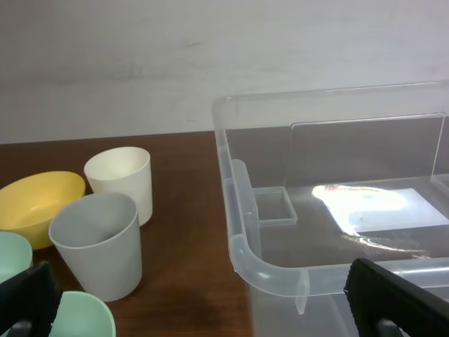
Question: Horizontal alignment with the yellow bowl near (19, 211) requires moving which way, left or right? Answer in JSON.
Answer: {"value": "left"}

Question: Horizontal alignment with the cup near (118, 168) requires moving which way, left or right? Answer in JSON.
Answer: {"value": "left"}

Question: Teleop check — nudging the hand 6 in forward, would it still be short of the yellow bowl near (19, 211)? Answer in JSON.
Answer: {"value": true}

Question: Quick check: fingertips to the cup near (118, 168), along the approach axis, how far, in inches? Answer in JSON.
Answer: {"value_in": 10.6}

